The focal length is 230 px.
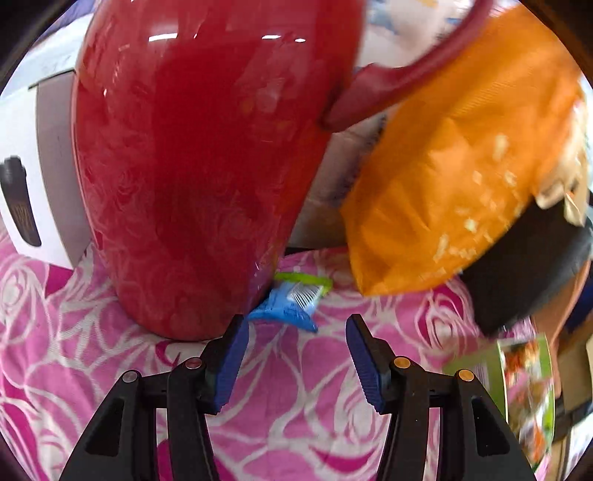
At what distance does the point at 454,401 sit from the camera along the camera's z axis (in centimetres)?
5.3

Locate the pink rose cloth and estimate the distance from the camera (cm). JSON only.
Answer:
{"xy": [315, 414], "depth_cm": 12.3}

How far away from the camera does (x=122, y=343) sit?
106 millimetres

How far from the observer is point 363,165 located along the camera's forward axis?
13.9 centimetres

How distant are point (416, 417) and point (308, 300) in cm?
10.9

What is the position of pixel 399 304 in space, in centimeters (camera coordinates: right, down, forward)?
(9.8, 4.3, 20.3)

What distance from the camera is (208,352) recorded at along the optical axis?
8.2cm

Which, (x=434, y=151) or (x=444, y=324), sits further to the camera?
(x=444, y=324)

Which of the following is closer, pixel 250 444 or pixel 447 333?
pixel 250 444

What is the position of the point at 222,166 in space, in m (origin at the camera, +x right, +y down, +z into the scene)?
(-0.025, -0.031, 0.068)

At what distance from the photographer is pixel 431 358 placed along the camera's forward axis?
0.18m

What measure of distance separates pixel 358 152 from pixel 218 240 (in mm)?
159

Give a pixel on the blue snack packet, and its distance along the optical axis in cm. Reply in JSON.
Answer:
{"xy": [287, 305], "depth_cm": 14.4}

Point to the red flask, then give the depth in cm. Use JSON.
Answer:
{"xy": [196, 167], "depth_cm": 6.5}

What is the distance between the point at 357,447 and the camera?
0.378 ft

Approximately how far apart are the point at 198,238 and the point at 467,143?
13.3 cm

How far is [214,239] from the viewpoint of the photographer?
88 millimetres

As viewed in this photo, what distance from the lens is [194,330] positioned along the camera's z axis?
0.12 meters

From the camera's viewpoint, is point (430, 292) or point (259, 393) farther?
point (430, 292)

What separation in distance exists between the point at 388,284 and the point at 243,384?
4.48 inches
